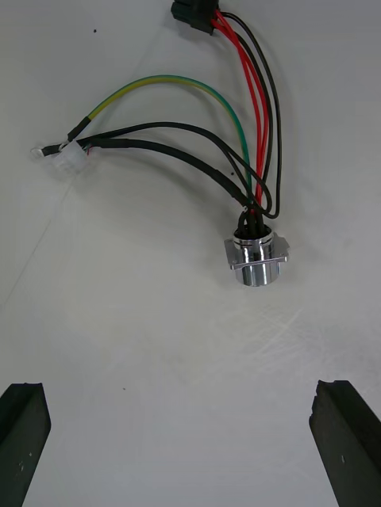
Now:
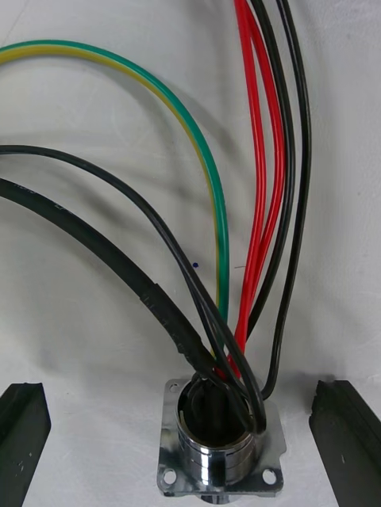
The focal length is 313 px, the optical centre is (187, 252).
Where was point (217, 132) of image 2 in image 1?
[236, 106]
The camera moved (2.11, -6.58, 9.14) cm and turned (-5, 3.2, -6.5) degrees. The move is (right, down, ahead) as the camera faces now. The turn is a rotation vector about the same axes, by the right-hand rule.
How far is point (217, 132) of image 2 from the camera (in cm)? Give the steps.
Match in image 1: (236, 106)
Lens distortion: small
Without the rotation = (236, 106) rotated by (5, -3.2, 6.5) degrees = (238, 79)
Shift in y = 79 - 132 = -53 px
Pixels from centre = 79 - 252 = -173 px
Depth = (focal length * move down - pixels from centre * move ahead) / shift = (313 * (-6.58) - (-173) * 9.14) / (-53) = (-2059.54 - (-1581.22)) / (-53) = -478.32 / (-53) = 9.0 cm
